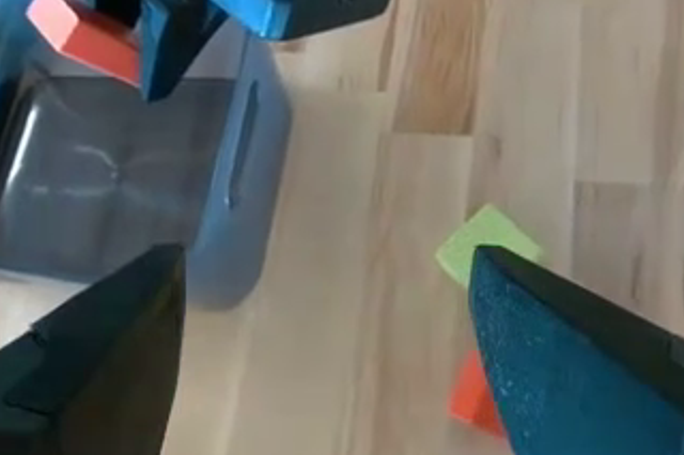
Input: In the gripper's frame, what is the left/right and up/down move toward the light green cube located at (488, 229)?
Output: 0.073 meters to the right, then 0.064 meters down
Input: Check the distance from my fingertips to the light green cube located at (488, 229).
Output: 0.181 meters
